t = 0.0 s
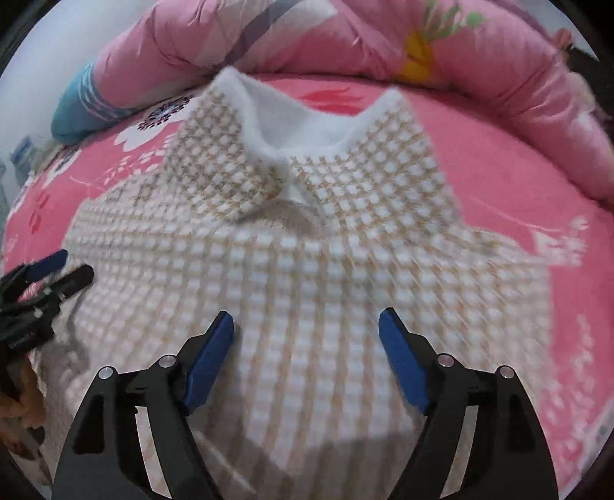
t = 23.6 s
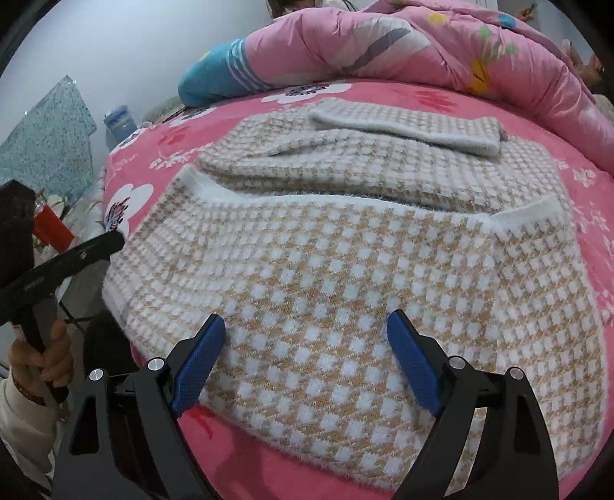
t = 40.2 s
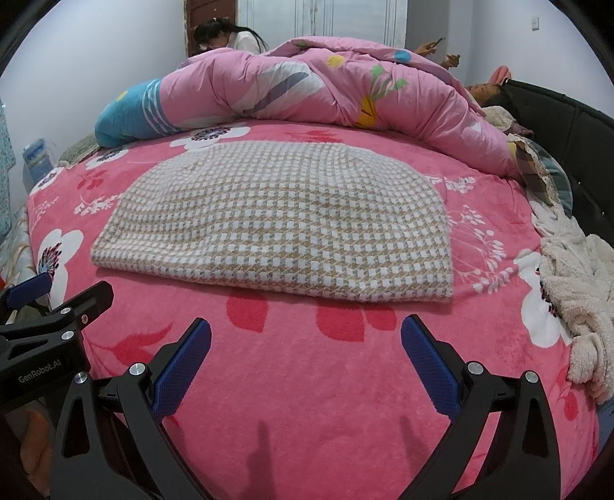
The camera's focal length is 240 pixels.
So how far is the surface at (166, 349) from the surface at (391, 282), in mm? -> 191 millimeters
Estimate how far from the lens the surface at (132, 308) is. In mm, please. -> 201 millimeters
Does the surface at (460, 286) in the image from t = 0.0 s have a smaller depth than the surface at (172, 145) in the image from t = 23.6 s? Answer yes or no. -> yes
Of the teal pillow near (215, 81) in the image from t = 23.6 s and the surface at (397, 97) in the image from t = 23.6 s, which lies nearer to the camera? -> the surface at (397, 97) in the image from t = 23.6 s
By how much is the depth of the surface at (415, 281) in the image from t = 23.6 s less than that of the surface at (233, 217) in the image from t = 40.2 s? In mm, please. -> 121 millimeters
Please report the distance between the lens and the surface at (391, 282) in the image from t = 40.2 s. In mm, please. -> 211 millimeters
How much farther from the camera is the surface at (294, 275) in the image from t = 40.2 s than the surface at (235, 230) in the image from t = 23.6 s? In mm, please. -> 30 millimeters
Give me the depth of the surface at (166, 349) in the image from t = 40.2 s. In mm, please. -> 77 millimeters
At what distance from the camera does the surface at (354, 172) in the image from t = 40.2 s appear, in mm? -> 293 millimeters
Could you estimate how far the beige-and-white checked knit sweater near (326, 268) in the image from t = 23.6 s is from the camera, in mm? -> 129 millimeters
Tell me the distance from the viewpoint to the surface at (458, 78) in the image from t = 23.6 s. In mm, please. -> 349 millimeters
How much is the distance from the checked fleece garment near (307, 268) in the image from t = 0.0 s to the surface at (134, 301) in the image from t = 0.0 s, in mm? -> 120 millimeters
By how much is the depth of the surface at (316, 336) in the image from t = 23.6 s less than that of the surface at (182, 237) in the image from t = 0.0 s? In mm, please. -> 35 millimeters
